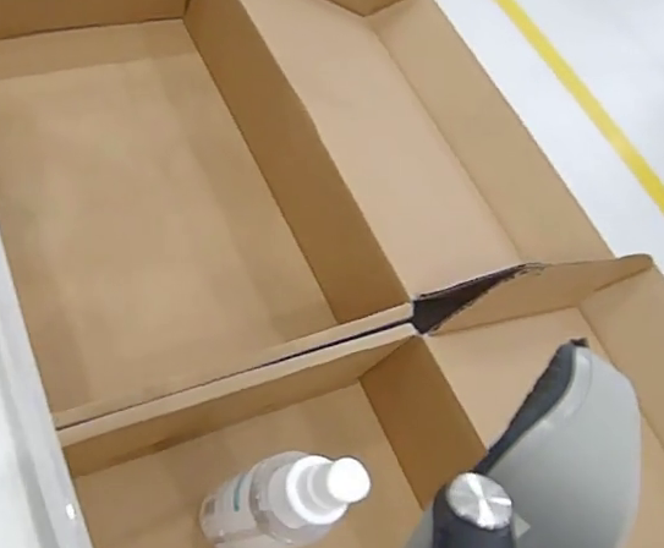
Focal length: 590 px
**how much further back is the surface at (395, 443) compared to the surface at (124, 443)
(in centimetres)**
9.5 centimeters

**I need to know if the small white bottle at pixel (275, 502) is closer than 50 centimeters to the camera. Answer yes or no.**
Yes

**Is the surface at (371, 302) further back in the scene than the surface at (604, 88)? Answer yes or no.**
No

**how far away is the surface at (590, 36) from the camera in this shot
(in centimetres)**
203.3 centimeters

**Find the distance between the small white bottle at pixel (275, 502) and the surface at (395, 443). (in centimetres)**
15.7 centimeters

